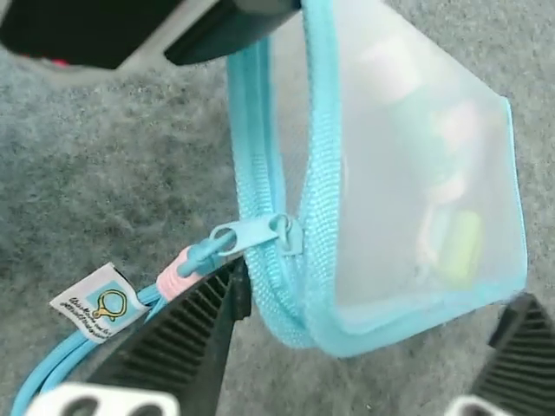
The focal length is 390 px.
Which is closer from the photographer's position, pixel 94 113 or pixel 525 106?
pixel 94 113

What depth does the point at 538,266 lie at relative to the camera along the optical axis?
10.30 inches

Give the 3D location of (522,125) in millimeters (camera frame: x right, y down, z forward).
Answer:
(170, -60, 282)

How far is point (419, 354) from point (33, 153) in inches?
8.80

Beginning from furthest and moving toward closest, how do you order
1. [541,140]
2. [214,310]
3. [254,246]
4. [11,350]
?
[541,140] → [11,350] → [254,246] → [214,310]

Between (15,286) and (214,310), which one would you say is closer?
(214,310)

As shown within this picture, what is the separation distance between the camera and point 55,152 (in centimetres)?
18.4

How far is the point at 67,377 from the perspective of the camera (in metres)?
0.168

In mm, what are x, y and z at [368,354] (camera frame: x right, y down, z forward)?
(45, 79, 212)

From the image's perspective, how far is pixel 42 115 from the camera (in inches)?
7.29

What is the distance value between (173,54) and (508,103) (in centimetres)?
26.5

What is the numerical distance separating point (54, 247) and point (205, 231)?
6.7 cm

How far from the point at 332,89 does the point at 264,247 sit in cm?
5.6

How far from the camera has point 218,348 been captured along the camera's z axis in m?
0.103

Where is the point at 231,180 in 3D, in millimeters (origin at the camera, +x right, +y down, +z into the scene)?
(-28, -15, 207)

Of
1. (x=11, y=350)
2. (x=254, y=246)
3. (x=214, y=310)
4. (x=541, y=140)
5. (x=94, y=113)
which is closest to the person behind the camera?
(x=214, y=310)

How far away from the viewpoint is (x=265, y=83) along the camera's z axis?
0.499ft

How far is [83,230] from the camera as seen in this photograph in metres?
0.181

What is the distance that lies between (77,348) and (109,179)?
0.077 metres

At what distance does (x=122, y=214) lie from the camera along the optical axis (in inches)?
7.39

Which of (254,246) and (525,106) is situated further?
(525,106)

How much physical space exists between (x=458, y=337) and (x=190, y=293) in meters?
0.183

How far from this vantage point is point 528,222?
0.874 feet
